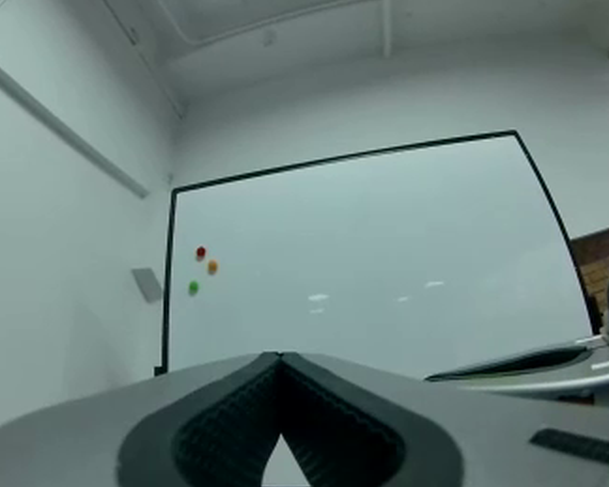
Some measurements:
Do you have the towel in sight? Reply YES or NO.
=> NO
Quick check: how far is the whiteboard at (371, 266) from the spot at pixel (491, 46) (cm)? Number only.
=> 229.5
What is the distance between the camera and the spot at pixel (53, 98) (cm)? Number only.
=> 89.0
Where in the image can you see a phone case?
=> No phone case visible
Which is closer to the camera if you compare the spot at pixel (141, 209) and the spot at pixel (87, 136)?
=> spot at pixel (87, 136)
